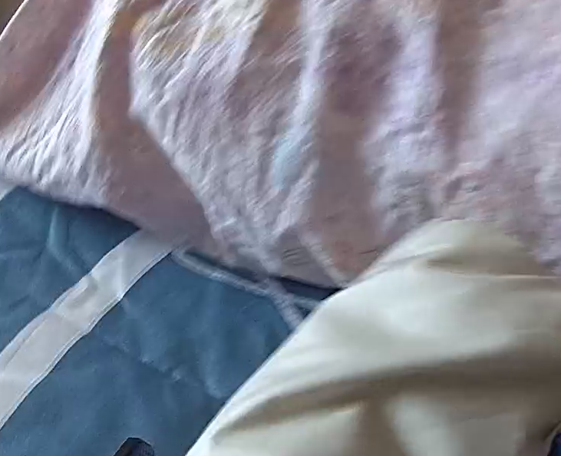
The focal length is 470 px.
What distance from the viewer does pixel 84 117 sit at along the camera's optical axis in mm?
229

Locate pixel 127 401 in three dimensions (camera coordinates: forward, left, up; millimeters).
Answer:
(176, 64, -68)

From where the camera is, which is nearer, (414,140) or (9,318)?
(414,140)

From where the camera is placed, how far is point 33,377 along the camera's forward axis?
6.98 inches

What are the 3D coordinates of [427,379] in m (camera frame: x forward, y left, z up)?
(0.099, -0.033, -0.034)

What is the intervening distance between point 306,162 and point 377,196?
0.031 metres

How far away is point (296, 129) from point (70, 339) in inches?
5.31

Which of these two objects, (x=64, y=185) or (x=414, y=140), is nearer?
(x=414, y=140)

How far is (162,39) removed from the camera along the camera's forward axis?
21.1 centimetres

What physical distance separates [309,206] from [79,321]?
0.120 metres

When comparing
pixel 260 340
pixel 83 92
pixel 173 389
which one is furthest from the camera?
pixel 83 92

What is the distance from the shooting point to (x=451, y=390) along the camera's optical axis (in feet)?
0.322

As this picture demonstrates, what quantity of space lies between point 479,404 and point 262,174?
12.9cm

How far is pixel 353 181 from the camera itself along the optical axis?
0.186 metres

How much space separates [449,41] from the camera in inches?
6.69

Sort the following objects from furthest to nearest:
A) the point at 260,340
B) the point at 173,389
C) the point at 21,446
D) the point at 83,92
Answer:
the point at 83,92, the point at 260,340, the point at 173,389, the point at 21,446

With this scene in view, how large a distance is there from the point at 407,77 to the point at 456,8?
0.039 meters

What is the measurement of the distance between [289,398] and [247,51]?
0.146m

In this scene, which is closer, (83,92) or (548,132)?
(548,132)

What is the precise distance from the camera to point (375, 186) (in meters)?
0.184

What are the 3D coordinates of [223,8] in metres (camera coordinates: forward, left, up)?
(0.200, 0.029, 0.101)

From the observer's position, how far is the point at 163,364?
193 millimetres

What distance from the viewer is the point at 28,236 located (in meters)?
0.251
